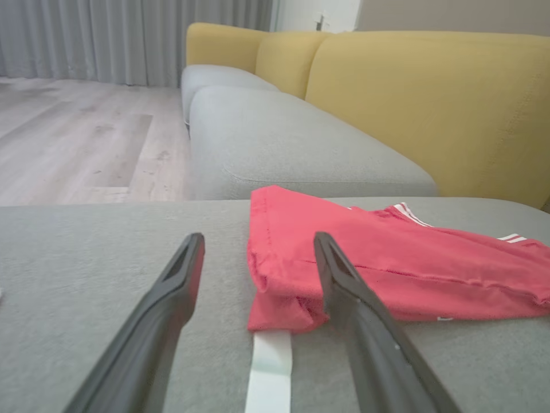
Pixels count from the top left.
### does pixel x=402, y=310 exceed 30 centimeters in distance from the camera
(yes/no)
No

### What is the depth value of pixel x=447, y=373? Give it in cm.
19.0 centimeters from the camera.

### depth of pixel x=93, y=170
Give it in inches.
46.5 inches from the camera.

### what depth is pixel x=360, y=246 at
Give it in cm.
Around 24.5 centimeters.

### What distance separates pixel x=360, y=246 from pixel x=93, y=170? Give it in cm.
Close to 129.3 centimeters.

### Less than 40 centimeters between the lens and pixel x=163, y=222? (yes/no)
Yes

